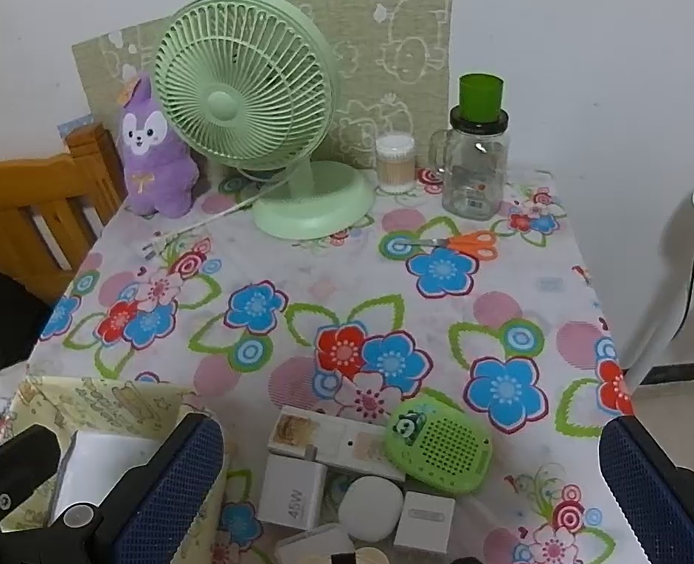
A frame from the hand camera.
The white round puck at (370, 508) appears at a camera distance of 32.6 cm.
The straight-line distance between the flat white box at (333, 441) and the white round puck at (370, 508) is 6.7 cm.
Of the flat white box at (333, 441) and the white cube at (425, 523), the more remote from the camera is the flat white box.
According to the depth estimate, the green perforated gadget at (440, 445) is 35.5 cm from the camera.
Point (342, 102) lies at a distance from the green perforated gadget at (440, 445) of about 50.1 cm.
